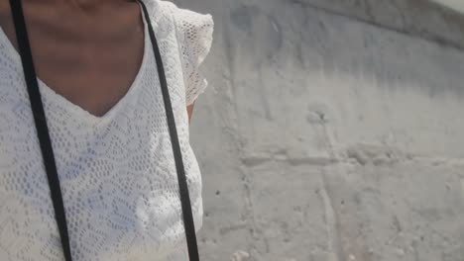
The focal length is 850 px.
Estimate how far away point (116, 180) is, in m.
1.032
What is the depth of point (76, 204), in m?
0.989
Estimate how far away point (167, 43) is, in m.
1.161
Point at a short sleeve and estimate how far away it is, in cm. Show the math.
Pixel: (193, 48)
Endpoints: (192, 11), (193, 101)
Apparent size = sqrt((193 - 192)**2 + (101 - 11)**2) = 90 px
Real size ~ 13.0 cm
Depth = focal length * real size / apparent size = 850 * 13.0 / 90 = 122.8 cm
